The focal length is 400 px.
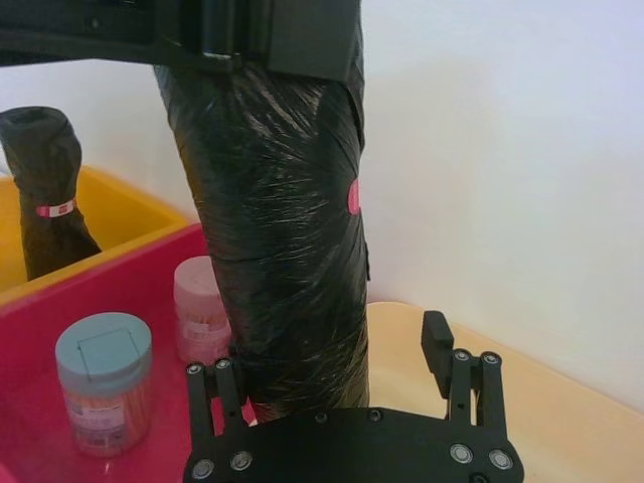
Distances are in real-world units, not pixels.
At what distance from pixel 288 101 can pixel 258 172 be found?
0.060ft

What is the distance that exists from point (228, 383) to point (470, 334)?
0.229m

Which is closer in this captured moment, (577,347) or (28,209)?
(577,347)

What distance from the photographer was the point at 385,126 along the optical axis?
0.290 meters

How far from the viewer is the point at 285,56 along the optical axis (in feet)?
0.267

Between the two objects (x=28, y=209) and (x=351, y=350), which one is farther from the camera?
(x=28, y=209)

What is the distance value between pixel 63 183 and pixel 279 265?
27.4cm

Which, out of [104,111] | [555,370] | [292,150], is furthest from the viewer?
[104,111]

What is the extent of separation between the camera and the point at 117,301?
0.320m

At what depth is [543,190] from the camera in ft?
0.823

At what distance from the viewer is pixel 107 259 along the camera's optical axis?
0.312m

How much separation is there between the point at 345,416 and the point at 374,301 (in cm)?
24.5

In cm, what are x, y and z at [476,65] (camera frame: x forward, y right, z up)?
(24.3, 9.5, 10.9)

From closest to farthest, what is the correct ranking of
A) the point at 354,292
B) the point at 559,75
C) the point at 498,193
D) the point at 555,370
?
the point at 354,292
the point at 559,75
the point at 498,193
the point at 555,370

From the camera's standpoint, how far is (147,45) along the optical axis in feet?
0.222

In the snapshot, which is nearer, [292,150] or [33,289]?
[292,150]

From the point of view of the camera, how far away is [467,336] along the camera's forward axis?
31.3cm

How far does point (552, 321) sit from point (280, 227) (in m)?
0.250

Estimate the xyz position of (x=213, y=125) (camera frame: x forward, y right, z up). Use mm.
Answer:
(88, -25, 26)

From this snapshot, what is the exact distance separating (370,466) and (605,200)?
222 mm

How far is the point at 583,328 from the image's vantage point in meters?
0.271

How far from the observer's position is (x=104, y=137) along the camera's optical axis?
429mm

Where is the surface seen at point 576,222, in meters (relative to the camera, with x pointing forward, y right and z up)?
(0.247, 0.159, 0.012)
